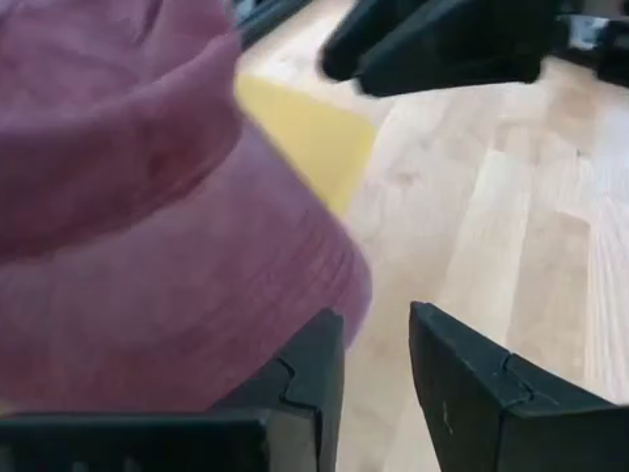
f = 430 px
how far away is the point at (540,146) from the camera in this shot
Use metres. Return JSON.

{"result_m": 0.384}

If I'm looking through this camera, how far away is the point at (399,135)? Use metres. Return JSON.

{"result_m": 0.367}

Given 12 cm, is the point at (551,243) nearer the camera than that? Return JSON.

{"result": false}

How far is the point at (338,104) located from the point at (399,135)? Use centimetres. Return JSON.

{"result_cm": 6.4}

